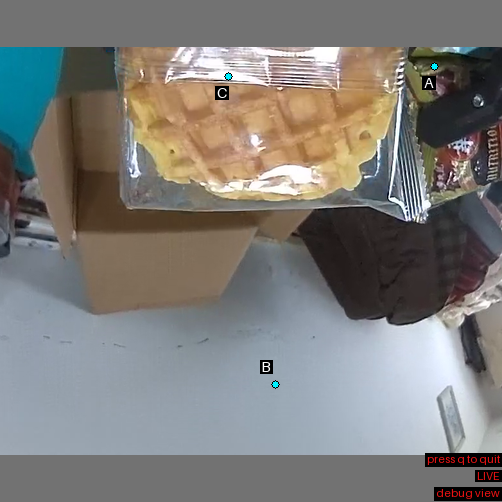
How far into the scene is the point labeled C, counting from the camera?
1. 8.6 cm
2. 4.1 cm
1
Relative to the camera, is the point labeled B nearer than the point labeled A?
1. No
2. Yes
1
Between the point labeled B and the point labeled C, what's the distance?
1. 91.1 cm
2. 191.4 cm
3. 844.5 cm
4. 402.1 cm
1
